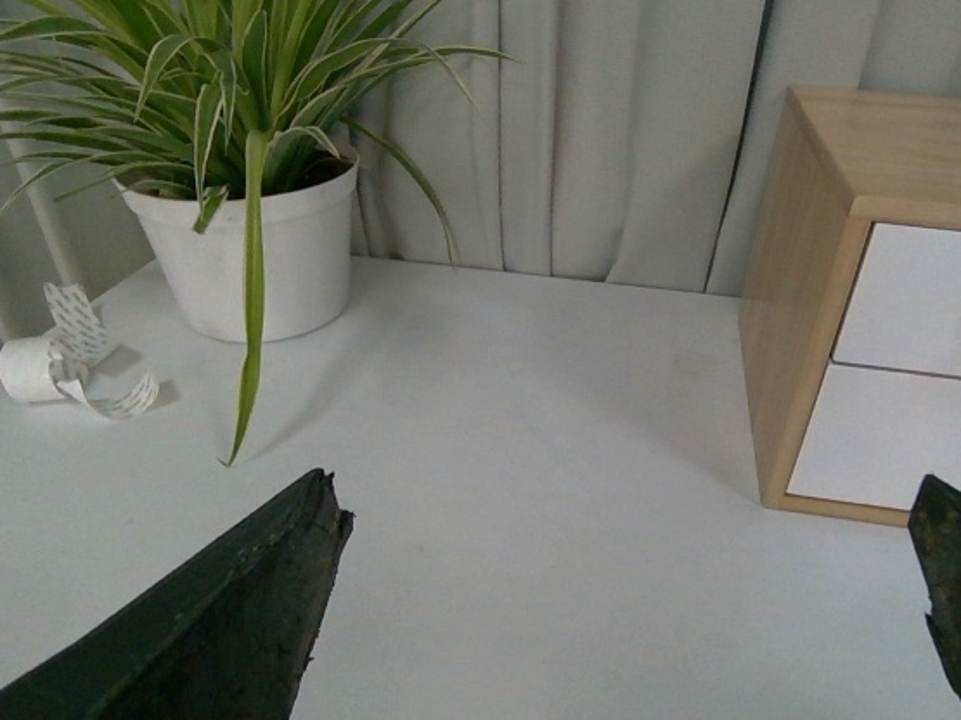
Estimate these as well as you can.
Looking down the gripper's axis, the fingertips are behind the drawer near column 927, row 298 by 240 millimetres.
For the fingers to line up with the drawer, the hand should shift 180 millimetres to the right.
